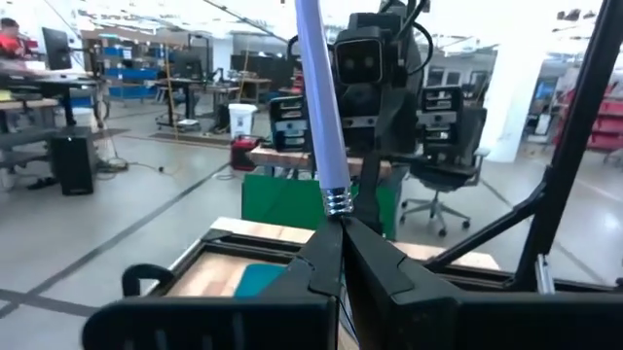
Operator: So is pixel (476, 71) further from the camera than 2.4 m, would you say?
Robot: yes
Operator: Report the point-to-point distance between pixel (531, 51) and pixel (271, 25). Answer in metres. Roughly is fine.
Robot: 3.9 m
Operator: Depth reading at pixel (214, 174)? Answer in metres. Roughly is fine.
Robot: 4.1 m
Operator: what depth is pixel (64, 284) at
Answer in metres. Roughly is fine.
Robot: 1.9 m
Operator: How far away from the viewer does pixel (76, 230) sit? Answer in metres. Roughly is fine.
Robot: 2.5 m
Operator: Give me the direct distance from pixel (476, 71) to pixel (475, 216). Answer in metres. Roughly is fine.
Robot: 2.9 m
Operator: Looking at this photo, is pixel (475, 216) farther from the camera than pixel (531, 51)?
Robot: no
